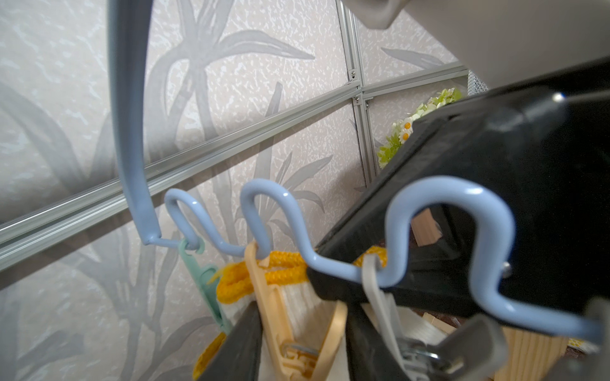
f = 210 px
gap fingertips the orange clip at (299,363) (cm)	1.8
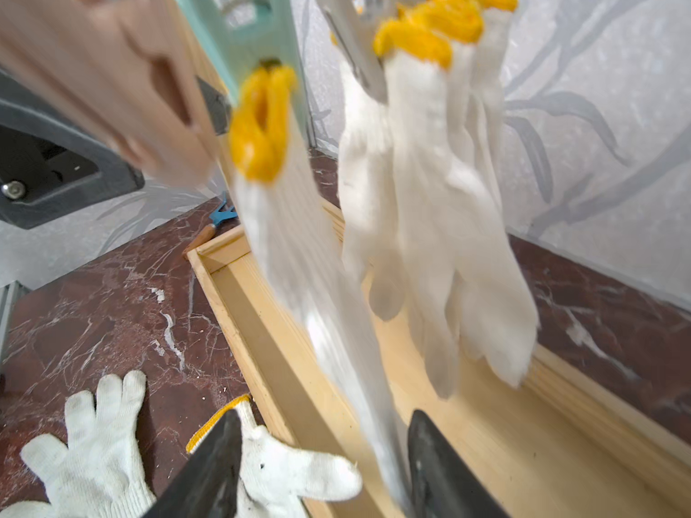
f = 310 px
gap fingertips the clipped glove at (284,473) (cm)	19.1
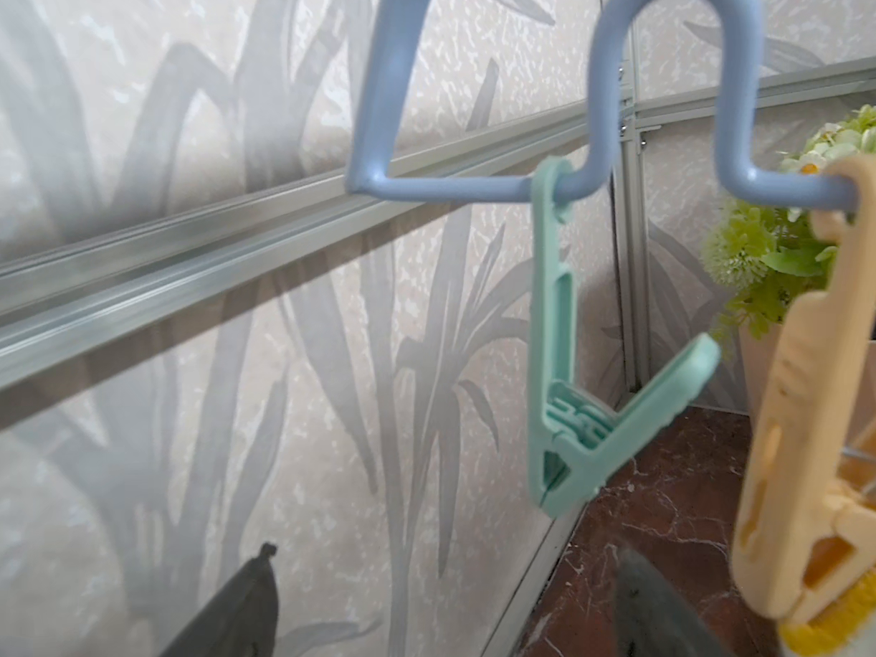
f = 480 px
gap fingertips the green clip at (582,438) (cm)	3.9
